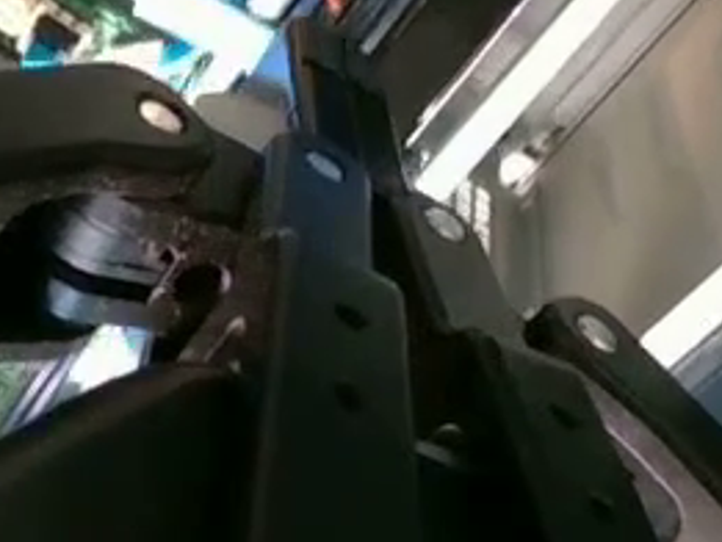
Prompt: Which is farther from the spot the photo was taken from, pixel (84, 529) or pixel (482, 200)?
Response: pixel (482, 200)

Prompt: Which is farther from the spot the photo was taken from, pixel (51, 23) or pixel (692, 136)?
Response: pixel (51, 23)

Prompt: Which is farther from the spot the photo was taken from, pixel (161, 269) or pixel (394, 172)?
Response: pixel (394, 172)

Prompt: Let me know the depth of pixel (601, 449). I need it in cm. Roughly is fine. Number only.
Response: 10

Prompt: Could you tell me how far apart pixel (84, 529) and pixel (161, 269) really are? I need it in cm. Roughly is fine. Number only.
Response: 4

